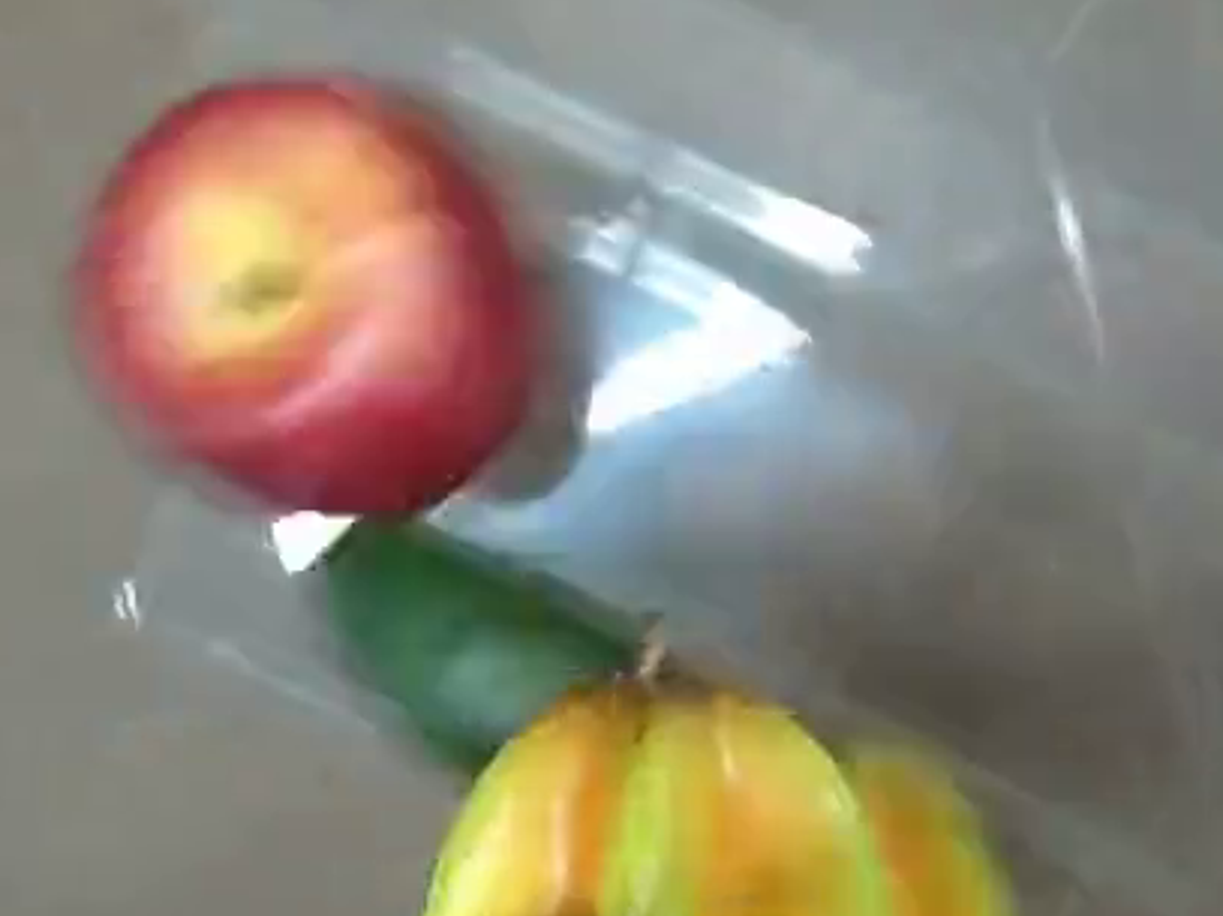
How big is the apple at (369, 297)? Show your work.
Physical size: about 7.5 cm
Endpoints: (75, 273), (531, 311)
Size in the image = sqrt((531 - 75)^2 + (311 - 273)^2) = 458 px
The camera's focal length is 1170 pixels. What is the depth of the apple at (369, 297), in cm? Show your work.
Depth = focal length * physical size / size in the image = 1170 * 7.5 / 458 = 19.2 cm
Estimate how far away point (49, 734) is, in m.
0.37
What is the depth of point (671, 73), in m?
0.33
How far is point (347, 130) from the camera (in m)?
0.18
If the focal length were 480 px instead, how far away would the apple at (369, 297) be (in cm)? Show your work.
Depth = focal length * physical size / size in the image = 480 * 7.5 / 458 = 7.9 cm
